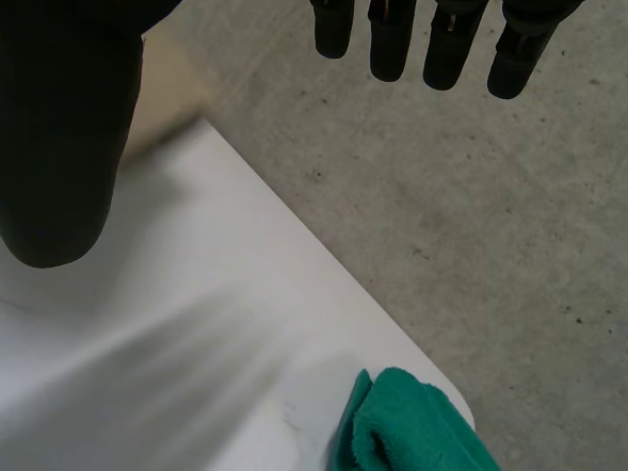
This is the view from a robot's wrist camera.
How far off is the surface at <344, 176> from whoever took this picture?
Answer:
68.4 cm
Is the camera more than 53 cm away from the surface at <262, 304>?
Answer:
no
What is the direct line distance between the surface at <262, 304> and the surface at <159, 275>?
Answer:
11.8 cm
